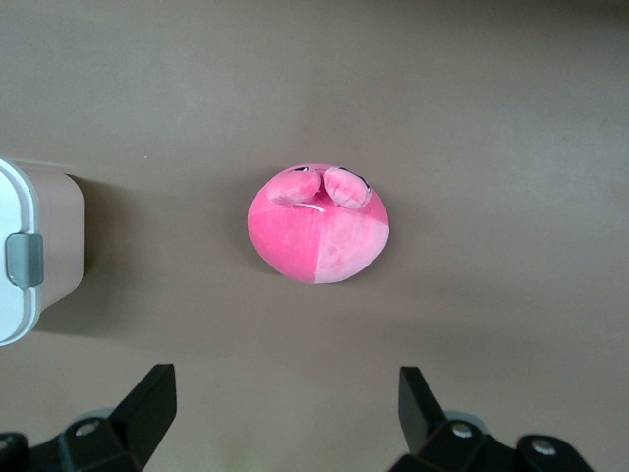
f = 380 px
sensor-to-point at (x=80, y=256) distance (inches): 22.4
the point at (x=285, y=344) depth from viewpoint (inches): 24.0
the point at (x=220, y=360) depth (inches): 24.3
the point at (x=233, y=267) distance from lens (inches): 23.3
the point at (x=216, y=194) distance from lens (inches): 22.5
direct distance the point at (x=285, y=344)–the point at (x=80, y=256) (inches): 13.4
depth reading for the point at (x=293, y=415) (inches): 24.8
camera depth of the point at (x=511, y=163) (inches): 21.8
